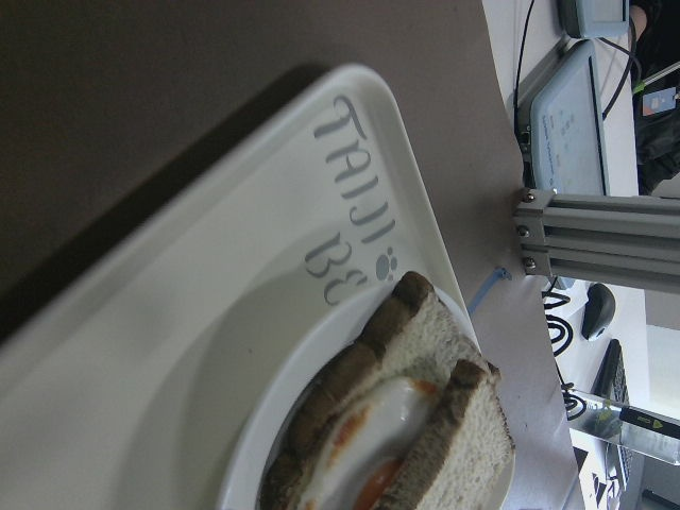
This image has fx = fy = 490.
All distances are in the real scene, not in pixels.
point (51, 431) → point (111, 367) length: 2.6 centimeters
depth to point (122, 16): 15.9 centimeters
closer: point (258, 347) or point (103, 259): point (103, 259)
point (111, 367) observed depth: 17.0 centimeters
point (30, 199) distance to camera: 14.5 centimeters
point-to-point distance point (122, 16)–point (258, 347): 13.6 centimeters
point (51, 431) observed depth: 15.8 centimeters
